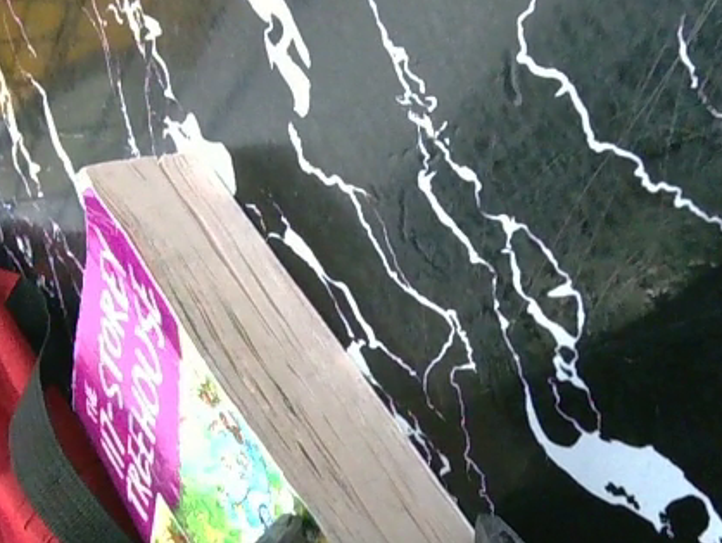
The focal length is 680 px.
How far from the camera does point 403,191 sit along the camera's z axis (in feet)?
0.42

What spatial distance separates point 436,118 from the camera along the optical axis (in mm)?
118

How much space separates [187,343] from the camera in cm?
13.5

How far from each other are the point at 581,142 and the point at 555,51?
0.045 feet

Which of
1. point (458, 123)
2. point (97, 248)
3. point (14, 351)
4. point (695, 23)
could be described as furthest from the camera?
point (14, 351)

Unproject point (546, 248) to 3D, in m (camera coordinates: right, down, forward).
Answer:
(0.030, -0.004, 0.108)

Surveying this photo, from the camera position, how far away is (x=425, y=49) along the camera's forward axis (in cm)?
11.6

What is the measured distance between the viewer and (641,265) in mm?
96

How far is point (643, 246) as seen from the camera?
0.10 m

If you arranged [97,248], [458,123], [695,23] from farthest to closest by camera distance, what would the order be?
[97,248]
[458,123]
[695,23]

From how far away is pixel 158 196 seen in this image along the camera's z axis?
15.6cm

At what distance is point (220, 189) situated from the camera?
166mm

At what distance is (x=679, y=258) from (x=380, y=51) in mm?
65

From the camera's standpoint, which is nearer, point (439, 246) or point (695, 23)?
point (695, 23)

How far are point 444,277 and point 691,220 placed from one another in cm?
4.8

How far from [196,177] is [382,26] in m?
0.07

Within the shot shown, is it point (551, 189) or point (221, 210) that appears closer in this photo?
point (551, 189)

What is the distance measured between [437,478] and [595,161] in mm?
70

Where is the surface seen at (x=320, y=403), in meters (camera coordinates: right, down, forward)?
(-0.008, 0.026, 0.133)

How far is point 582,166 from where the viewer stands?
0.10m

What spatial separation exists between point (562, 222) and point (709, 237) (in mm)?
23

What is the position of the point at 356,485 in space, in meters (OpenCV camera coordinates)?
(-0.001, 0.039, 0.123)

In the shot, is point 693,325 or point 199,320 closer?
point 693,325
